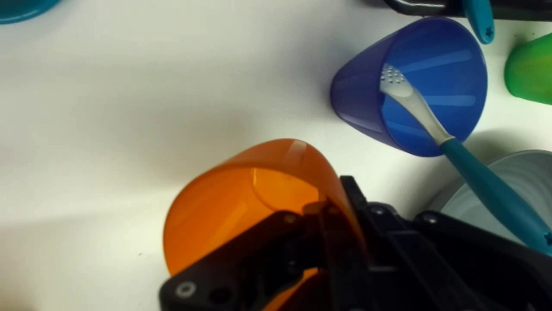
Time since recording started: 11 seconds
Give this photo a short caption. Robot gripper at a cup on a white surface
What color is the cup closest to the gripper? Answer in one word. Orange
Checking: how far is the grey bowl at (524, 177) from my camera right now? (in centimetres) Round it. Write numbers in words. thirty-one centimetres
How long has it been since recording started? It has been 11 seconds since recording started.
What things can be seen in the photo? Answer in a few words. Cups, a brush-like utensil, a grey bowl, a black gripper
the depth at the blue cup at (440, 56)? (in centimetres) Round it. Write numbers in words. twenty centimetres
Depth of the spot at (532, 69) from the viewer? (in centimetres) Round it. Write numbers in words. twenty-seven centimetres
